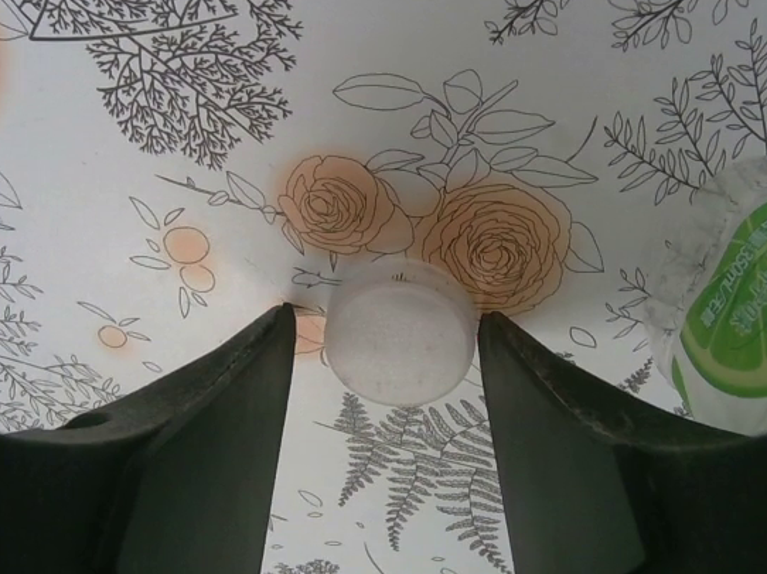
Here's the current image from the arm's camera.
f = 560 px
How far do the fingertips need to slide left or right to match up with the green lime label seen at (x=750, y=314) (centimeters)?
Right by 6.5 centimeters.

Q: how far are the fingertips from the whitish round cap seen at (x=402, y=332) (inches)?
0.4 inches.

